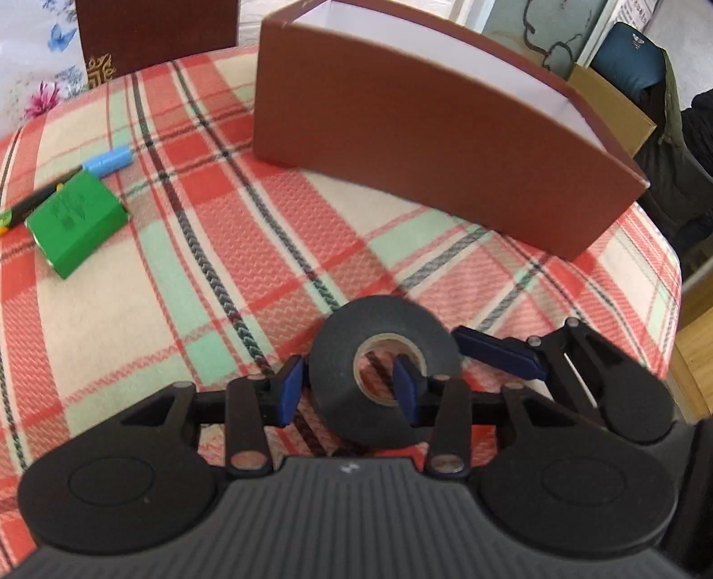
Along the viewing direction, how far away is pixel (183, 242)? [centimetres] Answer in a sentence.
The camera sees pixel (183, 242) at a depth of 18.0 centimetres.

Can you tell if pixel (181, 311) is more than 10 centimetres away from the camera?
Yep

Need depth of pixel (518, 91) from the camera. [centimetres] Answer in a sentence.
The camera is separated from pixel (518, 91) by 29.1 centimetres.

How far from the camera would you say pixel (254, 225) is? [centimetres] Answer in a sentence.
In camera coordinates, pixel (254, 225) has a depth of 19.8 centimetres.

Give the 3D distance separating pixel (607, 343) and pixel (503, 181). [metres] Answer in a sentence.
Between pixel (607, 343) and pixel (503, 181), the distance is 0.124 metres.

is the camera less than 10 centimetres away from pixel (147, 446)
Yep

